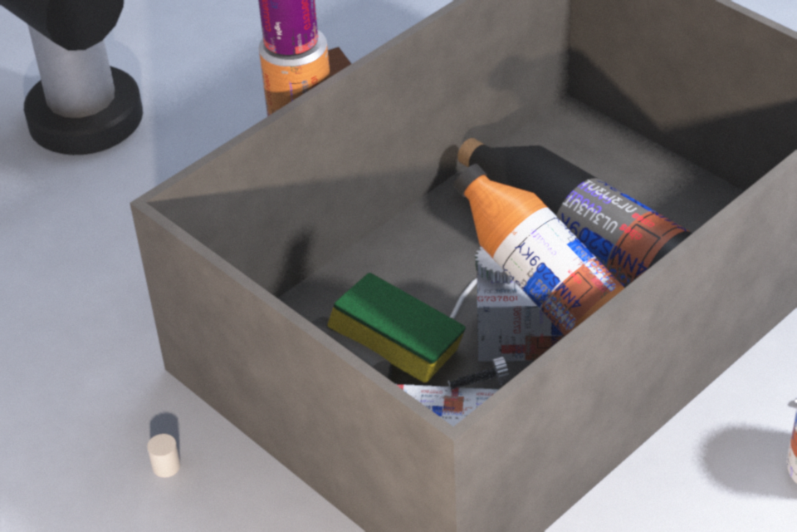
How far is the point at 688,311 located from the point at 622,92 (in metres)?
0.44

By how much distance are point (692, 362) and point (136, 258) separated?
0.60 metres

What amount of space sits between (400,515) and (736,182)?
599mm

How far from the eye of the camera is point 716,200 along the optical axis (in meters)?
1.74

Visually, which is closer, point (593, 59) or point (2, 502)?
point (2, 502)

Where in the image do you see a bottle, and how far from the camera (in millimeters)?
(537, 250), 1444 millimeters

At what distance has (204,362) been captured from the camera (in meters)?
1.52

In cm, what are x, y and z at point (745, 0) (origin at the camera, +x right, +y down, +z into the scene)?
(42.7, -32.6, 200.4)

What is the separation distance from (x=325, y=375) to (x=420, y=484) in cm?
11.9

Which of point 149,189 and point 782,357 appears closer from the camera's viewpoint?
point 782,357

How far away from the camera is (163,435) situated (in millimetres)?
1502

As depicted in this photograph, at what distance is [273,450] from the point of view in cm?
150.8

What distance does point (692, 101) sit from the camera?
5.689 feet

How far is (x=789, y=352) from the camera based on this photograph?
62.31 inches

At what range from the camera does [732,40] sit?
5.391 feet

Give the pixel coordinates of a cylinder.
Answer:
(163, 455)

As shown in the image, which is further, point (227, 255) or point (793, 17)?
point (793, 17)

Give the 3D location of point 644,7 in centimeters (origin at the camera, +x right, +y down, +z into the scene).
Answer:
(25.9, -27.1, 171.2)

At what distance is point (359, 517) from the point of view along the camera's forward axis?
4.737ft
